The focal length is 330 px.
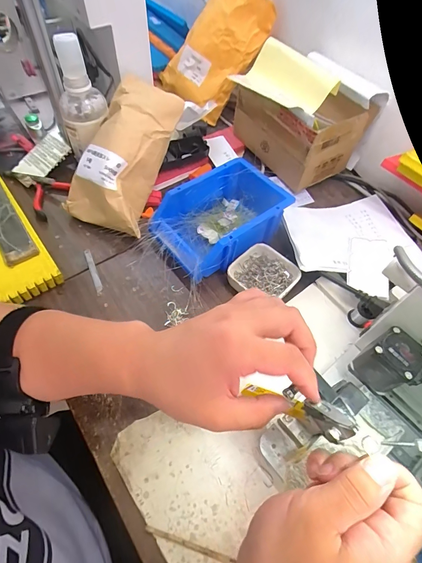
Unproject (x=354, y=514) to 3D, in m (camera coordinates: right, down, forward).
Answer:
(0.084, 0.137, 0.201)

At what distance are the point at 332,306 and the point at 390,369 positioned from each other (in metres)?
0.161

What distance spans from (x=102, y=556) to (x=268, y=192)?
0.507 metres

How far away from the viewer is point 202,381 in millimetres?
237

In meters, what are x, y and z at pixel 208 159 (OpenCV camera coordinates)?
(-0.004, -0.232, 0.609)

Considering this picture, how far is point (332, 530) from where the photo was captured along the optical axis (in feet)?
0.644

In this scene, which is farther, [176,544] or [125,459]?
[125,459]

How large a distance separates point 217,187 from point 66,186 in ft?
0.858

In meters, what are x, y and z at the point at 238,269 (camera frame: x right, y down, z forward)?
(0.039, -0.018, 0.463)

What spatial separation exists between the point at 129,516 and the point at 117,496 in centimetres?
2.1

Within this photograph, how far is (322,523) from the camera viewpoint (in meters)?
0.198

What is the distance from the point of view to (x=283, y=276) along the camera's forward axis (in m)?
0.456

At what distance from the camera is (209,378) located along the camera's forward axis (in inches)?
9.22

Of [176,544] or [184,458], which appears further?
[184,458]

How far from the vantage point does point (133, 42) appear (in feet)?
1.800

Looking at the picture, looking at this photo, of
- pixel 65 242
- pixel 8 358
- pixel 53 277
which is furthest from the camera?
pixel 65 242

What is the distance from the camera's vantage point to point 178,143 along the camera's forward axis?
590 mm

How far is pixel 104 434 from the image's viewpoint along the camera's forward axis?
36.0 cm

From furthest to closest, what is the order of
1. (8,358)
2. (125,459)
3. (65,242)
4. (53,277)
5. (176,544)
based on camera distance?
1. (65,242)
2. (53,277)
3. (125,459)
4. (176,544)
5. (8,358)

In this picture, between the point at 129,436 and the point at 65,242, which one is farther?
the point at 65,242

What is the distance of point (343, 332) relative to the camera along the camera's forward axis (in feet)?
1.480

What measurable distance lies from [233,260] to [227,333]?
0.790 feet

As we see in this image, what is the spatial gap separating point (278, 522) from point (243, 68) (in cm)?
67.7
